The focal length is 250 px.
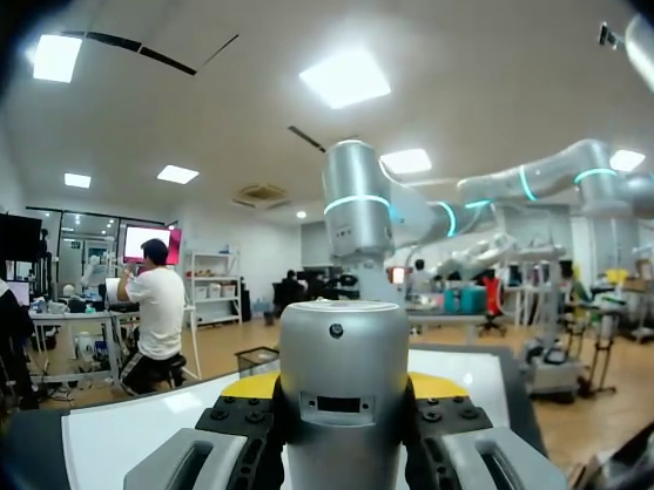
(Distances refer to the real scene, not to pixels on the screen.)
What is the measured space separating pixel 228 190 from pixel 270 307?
2939 millimetres

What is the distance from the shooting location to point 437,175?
363.7 cm

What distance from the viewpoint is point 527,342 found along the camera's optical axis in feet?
5.38

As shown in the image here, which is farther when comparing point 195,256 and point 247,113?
point 195,256

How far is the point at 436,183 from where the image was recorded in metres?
3.77

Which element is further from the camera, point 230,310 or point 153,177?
point 230,310

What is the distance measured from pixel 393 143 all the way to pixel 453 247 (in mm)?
2637

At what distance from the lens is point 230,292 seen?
16.176ft

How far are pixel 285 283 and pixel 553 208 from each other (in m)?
6.24

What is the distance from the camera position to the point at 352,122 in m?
2.47

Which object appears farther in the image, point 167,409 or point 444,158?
point 444,158

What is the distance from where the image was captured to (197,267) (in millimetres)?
4703

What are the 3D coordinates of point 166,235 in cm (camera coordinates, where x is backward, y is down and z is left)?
(-207.6, -13.3, 158.1)

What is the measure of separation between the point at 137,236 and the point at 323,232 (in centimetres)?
463.2

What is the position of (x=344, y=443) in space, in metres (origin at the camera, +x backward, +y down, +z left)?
(-0.063, 0.066, -0.004)

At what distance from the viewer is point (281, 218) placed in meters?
6.01

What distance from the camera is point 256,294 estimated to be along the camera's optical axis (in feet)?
18.37

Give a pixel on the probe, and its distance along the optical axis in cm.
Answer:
[345, 423], 6.6 cm
